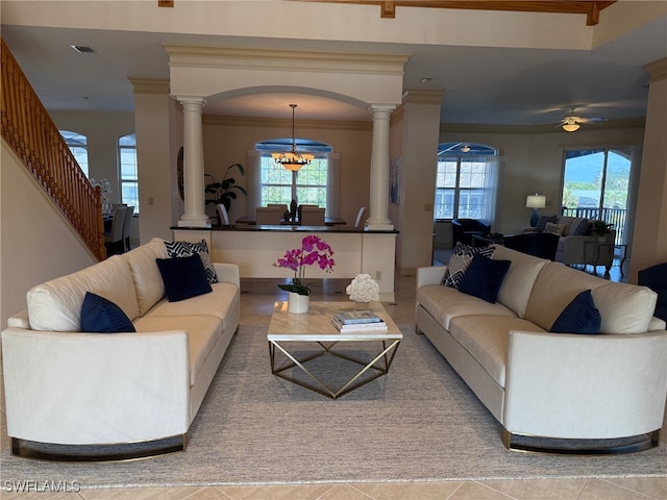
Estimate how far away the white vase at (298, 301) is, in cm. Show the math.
Opposite edges: (297, 293), (297, 314)
Real span ≈ 15.2 cm
Apparent span = 314 − 293 = 21 px
Focal length ≈ 450 px
Depth = focal length × real span / apparent span = 450 × 15.2 / 21 = 325.7 cm
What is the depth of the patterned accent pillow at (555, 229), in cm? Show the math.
Opposite edges: (545, 226), (563, 230)
Real span ≈ 36.6 cm
Apparent span = √((563 − 545)² + (230 − 226)²) = 18 px
Depth = focal length × real span / apparent span = 450 × 36.6 / 18 = 915.0 cm
